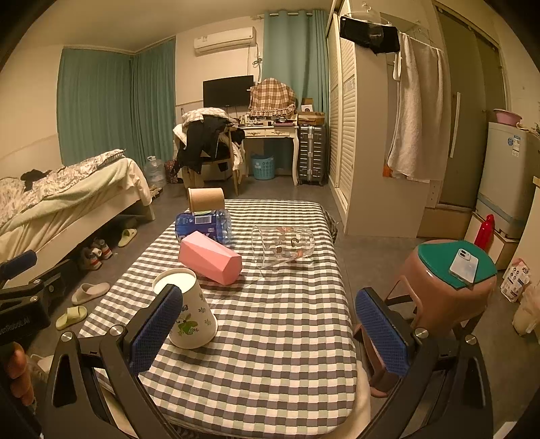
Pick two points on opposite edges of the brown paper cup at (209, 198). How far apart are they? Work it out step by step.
Real size ≈ 9.0 cm
Endpoints: (188, 200), (224, 198)
Apparent size = √((224 - 188)² + (200 - 198)²) = 36 px
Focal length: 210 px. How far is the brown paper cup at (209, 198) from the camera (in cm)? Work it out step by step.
Depth = focal length · real size / apparent size = 210 · 9.0 / 36 = 52.5 cm
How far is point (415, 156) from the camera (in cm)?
99.3
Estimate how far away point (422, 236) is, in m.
1.310
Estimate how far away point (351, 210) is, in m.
1.313
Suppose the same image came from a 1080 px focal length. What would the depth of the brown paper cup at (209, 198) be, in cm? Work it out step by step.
Depth = focal length · real size / apparent size = 1080 · 9.0 / 36 = 270.0 cm
